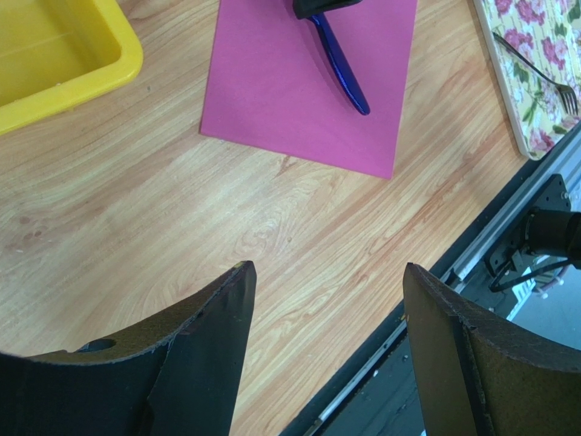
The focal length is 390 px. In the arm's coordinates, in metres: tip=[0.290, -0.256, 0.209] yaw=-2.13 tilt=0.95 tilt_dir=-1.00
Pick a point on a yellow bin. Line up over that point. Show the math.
Yellow bin: pixel (29, 100)
Where the gripper would land: (203, 234)
Error right in the image ≈ -0.106 m
Error up in the image ≈ 0.077 m
Image right, in the arm's axes = (cos(yaw), sin(yaw)) = (cos(-2.13), sin(-2.13)) = (-0.531, -0.848)
Image up, in the arm's axes = (-sin(yaw), cos(yaw)) = (0.848, -0.531)
Move = error right · image right + error up · image up = -0.106 · (-0.531, -0.848) + 0.077 · (0.848, -0.531) = (0.122, 0.049) m
New position = tip + move = (0.290, -0.256) + (0.122, 0.049) = (0.412, -0.207) m
Distance to move = √(0.122² + 0.049²) = 0.131 m
Lined up already (within 0.02 m)? 0.131 ≥ 0.02, so no
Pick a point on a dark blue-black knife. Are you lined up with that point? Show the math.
Dark blue-black knife: pixel (342, 66)
Where the gripper would land: (203, 234)
Error right in the image ≈ 0.123 m
Error up in the image ≈ 0.154 m
Image right, in the arm's axes = (cos(yaw), sin(yaw)) = (cos(-2.13), sin(-2.13)) = (-0.531, -0.848)
Image up, in the arm's axes = (-sin(yaw), cos(yaw)) = (0.848, -0.531)
Move = error right · image right + error up · image up = 0.123 · (-0.531, -0.848) + 0.154 · (0.848, -0.531) = (0.065, -0.186) m
New position = tip + move = (0.290, -0.256) + (0.065, -0.186) = (0.355, -0.442) m
Distance to move = √(0.065² + (-0.186)²) = 0.197 m
Lined up (within 0.02 m)? 0.197 ≥ 0.02, so no
